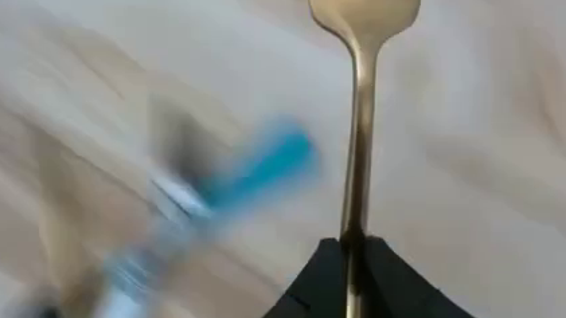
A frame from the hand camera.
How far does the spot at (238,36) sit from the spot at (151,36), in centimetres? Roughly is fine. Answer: 4 centimeters
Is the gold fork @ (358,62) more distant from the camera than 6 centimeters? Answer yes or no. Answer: yes
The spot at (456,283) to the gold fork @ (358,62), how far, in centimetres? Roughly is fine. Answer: 10 centimeters
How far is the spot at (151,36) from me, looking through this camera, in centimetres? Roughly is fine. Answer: 21 centimeters
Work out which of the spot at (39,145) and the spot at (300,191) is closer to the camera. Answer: the spot at (300,191)
